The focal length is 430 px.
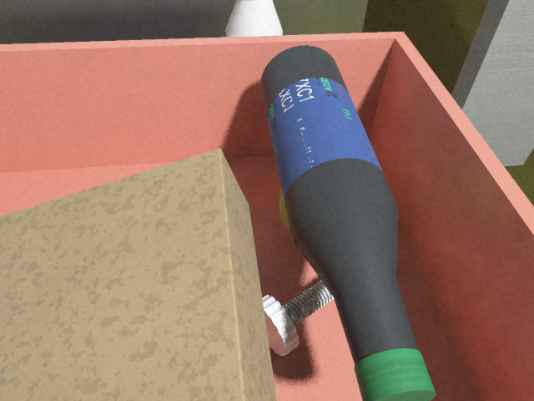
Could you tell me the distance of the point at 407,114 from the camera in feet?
1.114

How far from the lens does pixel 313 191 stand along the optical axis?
8.92 inches

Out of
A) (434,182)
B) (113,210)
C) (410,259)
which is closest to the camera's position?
(113,210)

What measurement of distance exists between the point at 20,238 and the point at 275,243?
19.1 cm

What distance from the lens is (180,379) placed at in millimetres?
144

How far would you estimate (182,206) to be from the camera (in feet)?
0.634

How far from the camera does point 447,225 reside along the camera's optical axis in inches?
11.53

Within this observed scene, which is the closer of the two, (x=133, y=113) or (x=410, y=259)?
(x=410, y=259)

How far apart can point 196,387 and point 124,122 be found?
28.4cm

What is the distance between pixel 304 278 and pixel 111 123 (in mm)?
210

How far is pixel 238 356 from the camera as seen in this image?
0.144 meters

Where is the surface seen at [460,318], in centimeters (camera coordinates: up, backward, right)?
(-7.7, -28.5, 12.7)

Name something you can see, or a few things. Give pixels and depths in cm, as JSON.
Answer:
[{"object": "bolt", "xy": [295, 309], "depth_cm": 28.4}]

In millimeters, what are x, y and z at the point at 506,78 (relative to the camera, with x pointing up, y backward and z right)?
(326, -1158, 637)

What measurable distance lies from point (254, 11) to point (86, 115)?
0.539ft

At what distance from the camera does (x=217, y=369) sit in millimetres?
143

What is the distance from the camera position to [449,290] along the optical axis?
11.69 inches

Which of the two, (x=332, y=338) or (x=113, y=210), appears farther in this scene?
(x=332, y=338)
